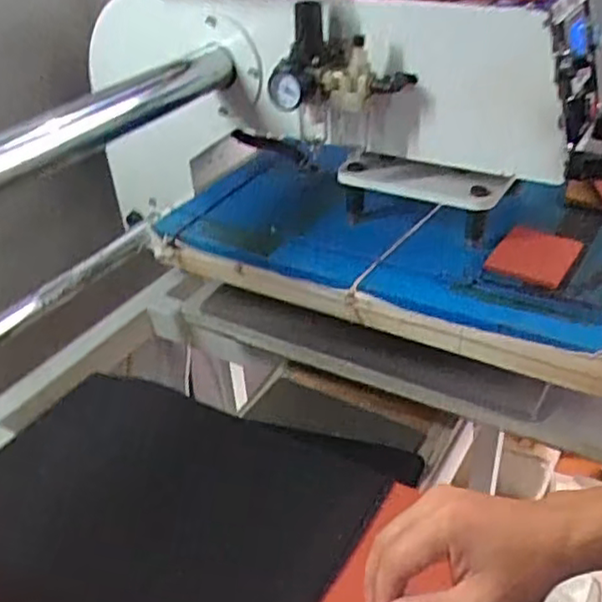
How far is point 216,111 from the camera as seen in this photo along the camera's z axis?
2.732 ft

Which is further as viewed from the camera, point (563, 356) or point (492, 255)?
point (492, 255)

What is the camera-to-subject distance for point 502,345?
0.651 metres

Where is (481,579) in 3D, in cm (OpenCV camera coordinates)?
(10.4, 16.1, 38.2)

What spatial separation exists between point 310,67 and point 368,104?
0.071 metres

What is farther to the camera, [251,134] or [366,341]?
[251,134]

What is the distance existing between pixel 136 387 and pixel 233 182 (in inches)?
12.85

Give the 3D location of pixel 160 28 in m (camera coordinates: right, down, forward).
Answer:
(-0.180, -0.351, 0.866)

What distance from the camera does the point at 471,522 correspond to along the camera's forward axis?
1.312ft

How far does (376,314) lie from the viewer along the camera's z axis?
717 mm

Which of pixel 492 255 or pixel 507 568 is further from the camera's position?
pixel 492 255

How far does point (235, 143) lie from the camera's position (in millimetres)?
933

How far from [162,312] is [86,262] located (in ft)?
0.775

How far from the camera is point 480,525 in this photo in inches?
15.67

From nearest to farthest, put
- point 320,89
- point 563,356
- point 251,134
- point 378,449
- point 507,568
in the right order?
point 507,568 < point 563,356 < point 320,89 < point 378,449 < point 251,134

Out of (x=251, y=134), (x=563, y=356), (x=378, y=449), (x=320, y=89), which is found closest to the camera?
(x=563, y=356)

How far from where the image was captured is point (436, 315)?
2.215 ft

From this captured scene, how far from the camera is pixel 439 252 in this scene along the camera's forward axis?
0.733 m

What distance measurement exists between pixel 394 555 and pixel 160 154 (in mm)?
685

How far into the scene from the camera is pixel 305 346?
858 mm

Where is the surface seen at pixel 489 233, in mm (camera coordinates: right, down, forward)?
(210, -75, 745)

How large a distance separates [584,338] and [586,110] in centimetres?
24.9

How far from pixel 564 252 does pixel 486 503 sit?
422mm
